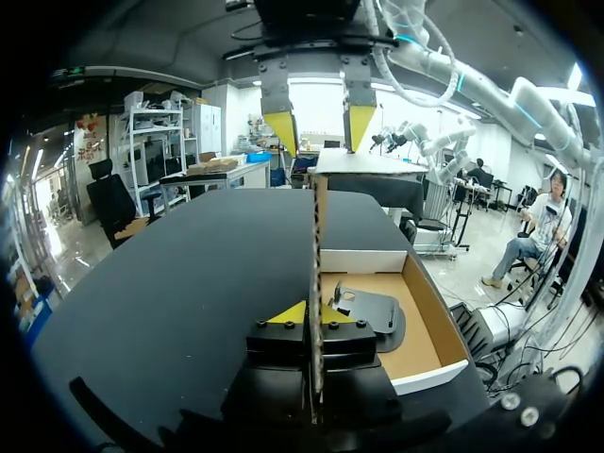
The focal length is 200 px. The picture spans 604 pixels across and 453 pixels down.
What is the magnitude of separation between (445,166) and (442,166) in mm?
101

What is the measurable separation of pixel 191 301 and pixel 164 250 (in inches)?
7.50

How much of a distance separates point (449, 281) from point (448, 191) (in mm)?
886

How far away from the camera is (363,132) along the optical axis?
0.127 m

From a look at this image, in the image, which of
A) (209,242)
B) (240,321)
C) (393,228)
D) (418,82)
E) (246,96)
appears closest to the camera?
(240,321)

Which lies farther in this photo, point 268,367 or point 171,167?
point 171,167

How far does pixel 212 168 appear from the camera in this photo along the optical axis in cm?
132.5

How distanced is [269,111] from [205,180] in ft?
4.690

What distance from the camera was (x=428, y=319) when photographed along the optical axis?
7.73 inches

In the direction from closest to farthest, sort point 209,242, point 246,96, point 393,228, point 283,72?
point 283,72 < point 209,242 < point 393,228 < point 246,96

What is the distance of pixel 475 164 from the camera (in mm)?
3497

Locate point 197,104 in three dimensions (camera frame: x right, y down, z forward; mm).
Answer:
(-2093, -2390, 2666)

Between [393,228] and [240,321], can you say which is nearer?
[240,321]

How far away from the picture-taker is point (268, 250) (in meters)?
0.365

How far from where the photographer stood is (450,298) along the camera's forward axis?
117.9cm

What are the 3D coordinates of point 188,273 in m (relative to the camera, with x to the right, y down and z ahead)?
(-0.207, 0.068, 0.287)

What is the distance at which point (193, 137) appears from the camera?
2928 millimetres

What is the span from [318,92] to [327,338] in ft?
16.261

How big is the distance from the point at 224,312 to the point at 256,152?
14.572 feet

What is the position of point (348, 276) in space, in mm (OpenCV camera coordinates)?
(59, 67, 300)

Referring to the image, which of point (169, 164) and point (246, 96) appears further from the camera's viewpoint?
point (246, 96)

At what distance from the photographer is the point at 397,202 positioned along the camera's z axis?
3.920ft

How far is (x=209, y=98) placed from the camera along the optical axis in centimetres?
330.5
